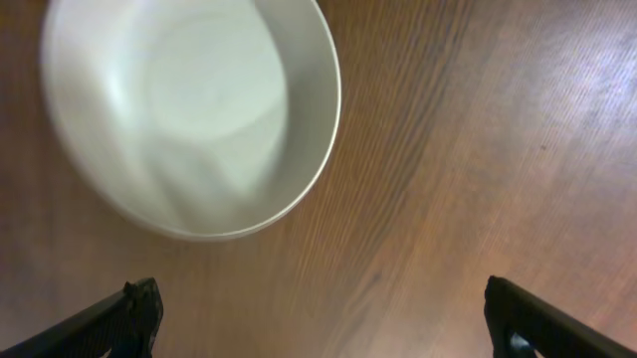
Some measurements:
Operator: does the gripper need to shift left to line up with the white bowl at (193, 83)
Robot: Yes
Operator: Tell me the along-axis distance from the gripper's tips to the white bowl at (193, 83).
Robot: 186mm
